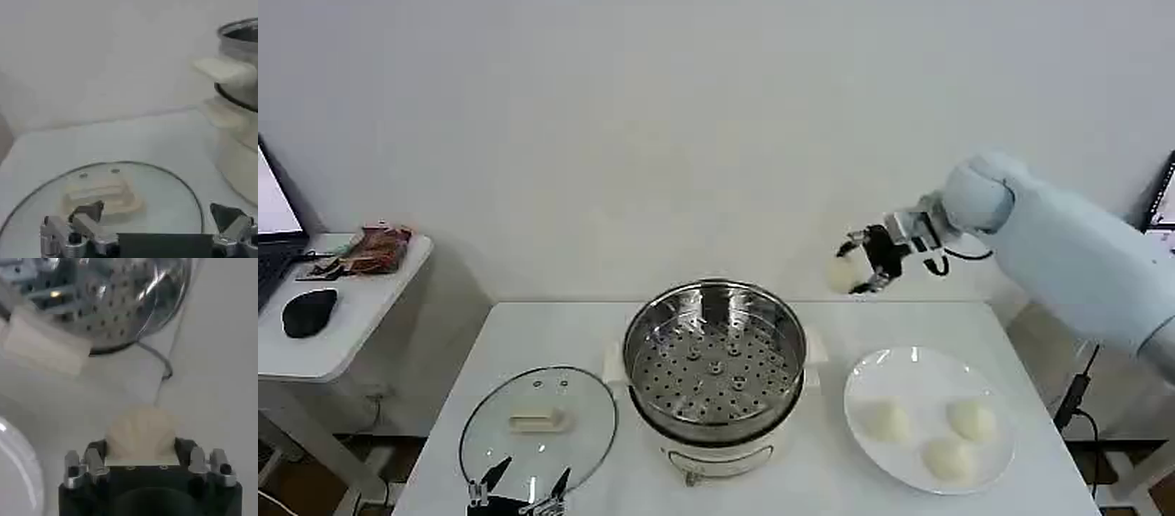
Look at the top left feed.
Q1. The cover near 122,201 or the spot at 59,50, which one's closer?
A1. the cover near 122,201

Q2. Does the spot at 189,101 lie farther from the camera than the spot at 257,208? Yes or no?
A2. yes

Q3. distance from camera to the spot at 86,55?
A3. 62.5 cm

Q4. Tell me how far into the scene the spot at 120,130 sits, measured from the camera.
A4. 64.0 cm

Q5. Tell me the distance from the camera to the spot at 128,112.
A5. 68.9 cm

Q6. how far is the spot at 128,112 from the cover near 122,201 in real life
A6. 33.2 cm

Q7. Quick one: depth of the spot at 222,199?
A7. 39.9 cm

